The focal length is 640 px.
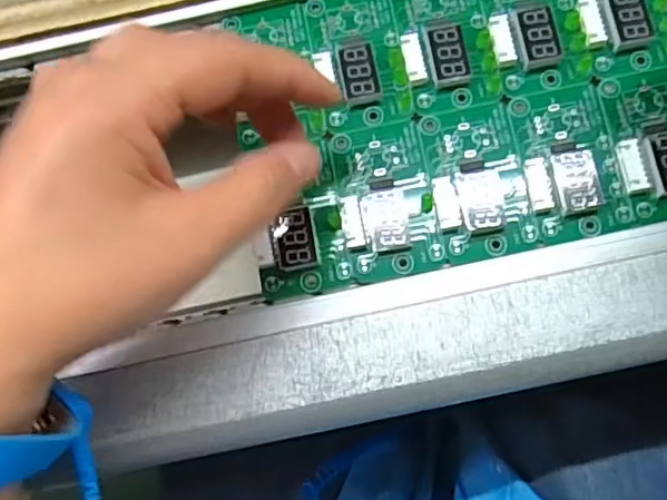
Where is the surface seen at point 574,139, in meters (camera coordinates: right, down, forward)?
(0.096, -0.044, 0.249)

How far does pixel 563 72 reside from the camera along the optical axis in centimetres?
25.6

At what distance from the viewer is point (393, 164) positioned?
256mm

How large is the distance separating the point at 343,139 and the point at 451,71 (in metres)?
0.051

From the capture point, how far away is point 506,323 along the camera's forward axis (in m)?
0.226

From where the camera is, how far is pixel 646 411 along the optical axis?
0.359 m

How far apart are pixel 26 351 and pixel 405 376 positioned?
0.397ft

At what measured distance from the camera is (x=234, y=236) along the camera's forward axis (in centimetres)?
19.3

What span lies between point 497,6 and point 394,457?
11.90 inches

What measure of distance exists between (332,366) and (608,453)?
0.730 feet

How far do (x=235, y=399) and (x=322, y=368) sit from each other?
3.3cm

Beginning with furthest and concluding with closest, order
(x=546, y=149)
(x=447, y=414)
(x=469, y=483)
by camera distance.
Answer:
(x=447, y=414), (x=469, y=483), (x=546, y=149)

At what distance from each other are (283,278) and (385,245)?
4.2cm

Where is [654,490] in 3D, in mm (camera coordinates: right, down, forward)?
(185, 139, 355)

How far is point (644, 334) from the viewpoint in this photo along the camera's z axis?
8.63 inches

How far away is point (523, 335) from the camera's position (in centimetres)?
22.4

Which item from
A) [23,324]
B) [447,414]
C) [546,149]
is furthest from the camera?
[447,414]

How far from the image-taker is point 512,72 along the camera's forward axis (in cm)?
25.9

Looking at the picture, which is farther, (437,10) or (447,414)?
(447,414)

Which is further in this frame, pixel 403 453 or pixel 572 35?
pixel 403 453

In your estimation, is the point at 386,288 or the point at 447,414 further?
the point at 447,414

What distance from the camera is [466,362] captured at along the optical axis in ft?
0.738

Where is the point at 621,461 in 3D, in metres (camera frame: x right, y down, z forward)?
(0.168, 0.123, 0.361)
